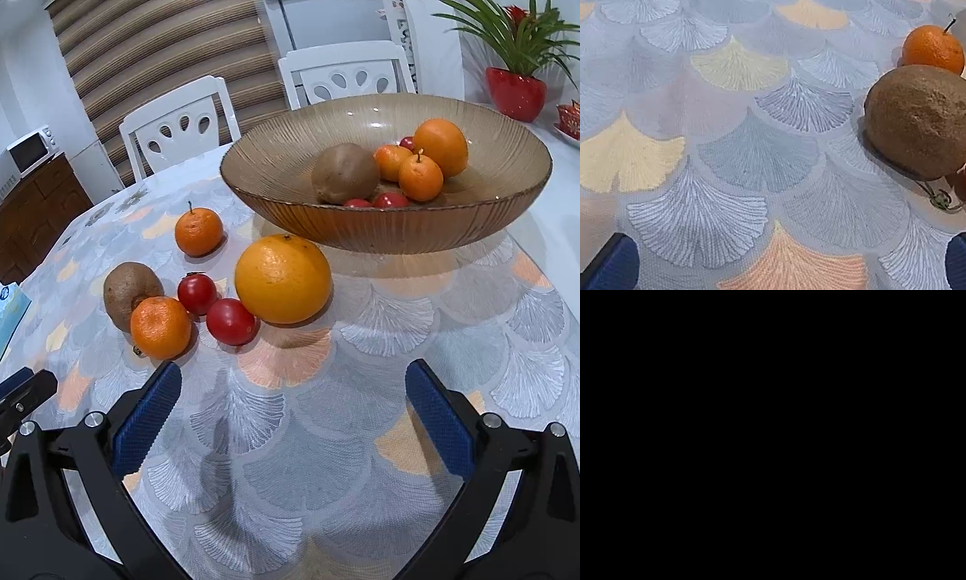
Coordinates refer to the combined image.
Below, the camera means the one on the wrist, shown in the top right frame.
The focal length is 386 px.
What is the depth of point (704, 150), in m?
0.17
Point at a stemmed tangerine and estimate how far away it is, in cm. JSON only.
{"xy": [933, 49], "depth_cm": 23.5}
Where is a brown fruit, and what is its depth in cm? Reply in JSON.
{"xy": [922, 120], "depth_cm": 16.8}
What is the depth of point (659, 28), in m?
0.23
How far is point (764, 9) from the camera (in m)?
0.27
